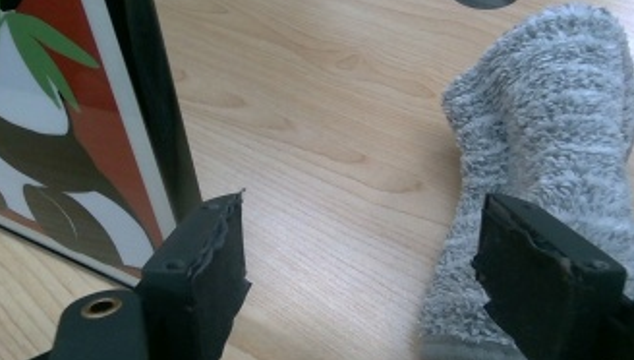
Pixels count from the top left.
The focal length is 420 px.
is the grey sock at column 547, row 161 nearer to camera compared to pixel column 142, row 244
yes
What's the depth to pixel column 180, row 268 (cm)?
7.0 cm
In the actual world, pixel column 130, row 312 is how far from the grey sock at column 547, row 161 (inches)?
5.5 in
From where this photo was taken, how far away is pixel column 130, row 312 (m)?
0.064 m
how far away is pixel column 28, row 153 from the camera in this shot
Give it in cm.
17.7 cm
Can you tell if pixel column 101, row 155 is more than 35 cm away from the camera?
no
